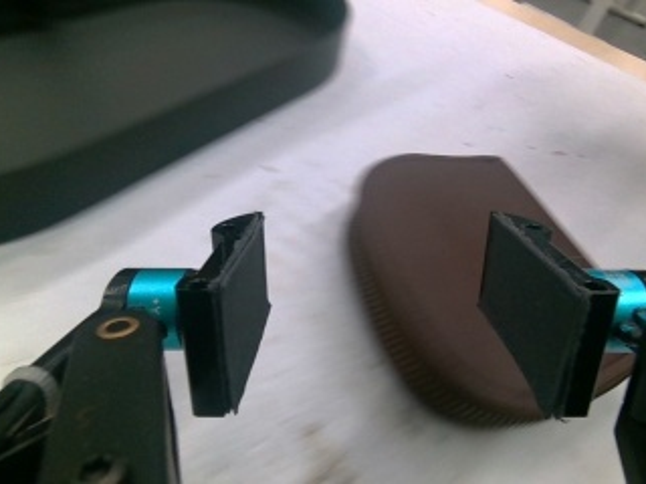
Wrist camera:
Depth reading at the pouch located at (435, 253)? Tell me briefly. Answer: Its depth is about 17.4 centimetres.
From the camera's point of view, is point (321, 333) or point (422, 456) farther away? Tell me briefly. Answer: Point (321, 333).
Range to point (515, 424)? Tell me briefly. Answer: 14.4 centimetres.
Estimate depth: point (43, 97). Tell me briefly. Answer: 21.2 centimetres from the camera.
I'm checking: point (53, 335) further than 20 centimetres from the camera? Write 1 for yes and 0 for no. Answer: 0
